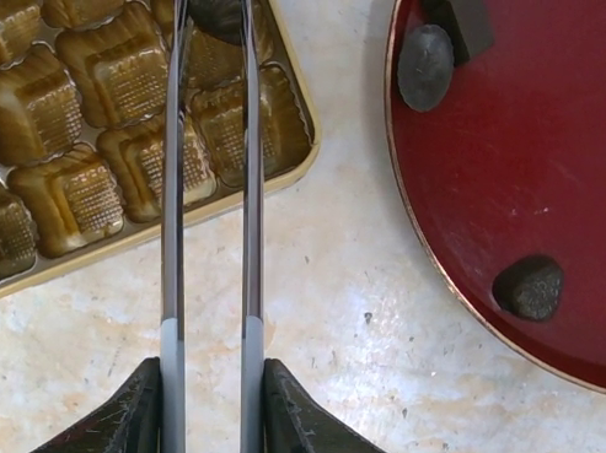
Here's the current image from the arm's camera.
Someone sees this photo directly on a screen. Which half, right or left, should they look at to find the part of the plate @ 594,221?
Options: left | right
right
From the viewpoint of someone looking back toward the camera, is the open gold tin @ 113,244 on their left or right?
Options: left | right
right
